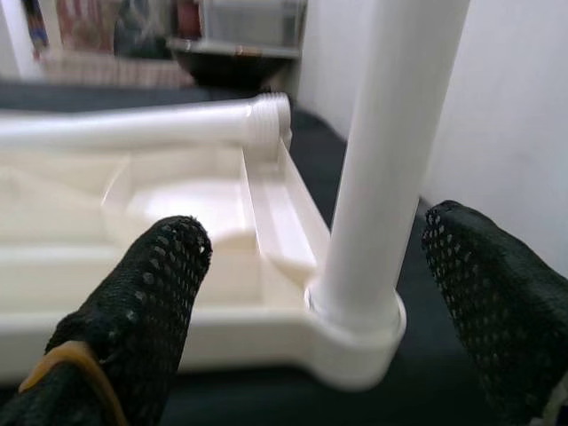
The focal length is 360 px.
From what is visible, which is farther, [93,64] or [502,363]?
[93,64]

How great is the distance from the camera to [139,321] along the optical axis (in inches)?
2.45

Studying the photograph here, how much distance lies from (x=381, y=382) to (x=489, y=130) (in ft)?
1.089

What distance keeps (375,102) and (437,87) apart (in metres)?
0.028

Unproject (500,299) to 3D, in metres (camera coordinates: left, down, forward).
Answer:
(-0.041, 0.017, 0.068)

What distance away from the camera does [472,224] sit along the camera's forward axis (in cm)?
8.2

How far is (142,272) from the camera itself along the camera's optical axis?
6.9cm

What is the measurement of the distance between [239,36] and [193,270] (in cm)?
98.4

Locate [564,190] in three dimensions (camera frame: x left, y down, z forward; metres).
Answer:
(-0.264, -0.017, 0.336)

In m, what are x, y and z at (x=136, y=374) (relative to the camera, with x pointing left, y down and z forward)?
(0.025, 0.028, 0.061)

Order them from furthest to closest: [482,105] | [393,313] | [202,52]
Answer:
[202,52] > [482,105] > [393,313]

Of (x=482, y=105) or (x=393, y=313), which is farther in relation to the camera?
(x=482, y=105)

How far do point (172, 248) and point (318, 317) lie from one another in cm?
16.1

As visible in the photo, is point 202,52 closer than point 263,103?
No

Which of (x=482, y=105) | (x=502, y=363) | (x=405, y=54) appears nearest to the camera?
(x=502, y=363)

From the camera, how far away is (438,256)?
9.1 cm

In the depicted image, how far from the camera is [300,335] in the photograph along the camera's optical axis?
0.724ft

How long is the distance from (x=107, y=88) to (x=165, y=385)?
36.10 inches

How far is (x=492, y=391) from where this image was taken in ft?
0.226

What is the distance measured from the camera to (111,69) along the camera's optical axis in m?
1.013

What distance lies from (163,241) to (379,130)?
12.6cm

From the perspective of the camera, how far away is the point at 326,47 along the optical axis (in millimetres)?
846

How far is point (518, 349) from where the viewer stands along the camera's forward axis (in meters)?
0.063
